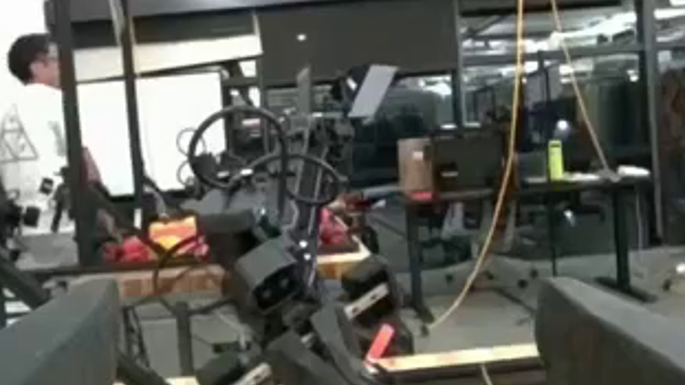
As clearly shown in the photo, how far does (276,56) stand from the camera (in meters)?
4.872

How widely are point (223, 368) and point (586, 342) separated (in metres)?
0.511

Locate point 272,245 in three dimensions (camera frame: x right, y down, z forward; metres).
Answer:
(-0.059, 0.043, 0.585)

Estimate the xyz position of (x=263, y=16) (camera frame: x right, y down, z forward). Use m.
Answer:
(-0.549, -1.201, 4.871)

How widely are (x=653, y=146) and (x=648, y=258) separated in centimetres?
77.1

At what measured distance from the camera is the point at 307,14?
487.6 cm

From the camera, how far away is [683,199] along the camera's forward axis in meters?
5.114

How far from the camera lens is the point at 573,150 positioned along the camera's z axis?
487.1 cm

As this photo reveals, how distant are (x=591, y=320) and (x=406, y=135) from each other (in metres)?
4.873

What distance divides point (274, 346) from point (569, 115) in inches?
183.72

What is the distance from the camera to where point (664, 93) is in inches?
200.03

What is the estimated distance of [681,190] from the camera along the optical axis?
5110 mm

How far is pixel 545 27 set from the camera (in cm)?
498.5

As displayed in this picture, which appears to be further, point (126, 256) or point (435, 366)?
point (126, 256)

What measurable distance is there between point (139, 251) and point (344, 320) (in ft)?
4.935

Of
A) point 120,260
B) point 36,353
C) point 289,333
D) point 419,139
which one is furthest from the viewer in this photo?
point 419,139

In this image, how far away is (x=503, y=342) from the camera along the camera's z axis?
3.692m

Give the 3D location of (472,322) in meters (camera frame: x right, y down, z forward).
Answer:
(0.713, 0.724, 4.079)

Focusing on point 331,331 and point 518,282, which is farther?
point 518,282

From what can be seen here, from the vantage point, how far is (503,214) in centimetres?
482.2

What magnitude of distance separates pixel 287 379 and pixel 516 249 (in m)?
4.522

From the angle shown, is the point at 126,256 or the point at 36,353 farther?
the point at 126,256

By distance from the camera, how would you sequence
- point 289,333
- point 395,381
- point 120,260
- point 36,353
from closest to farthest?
point 36,353, point 289,333, point 395,381, point 120,260
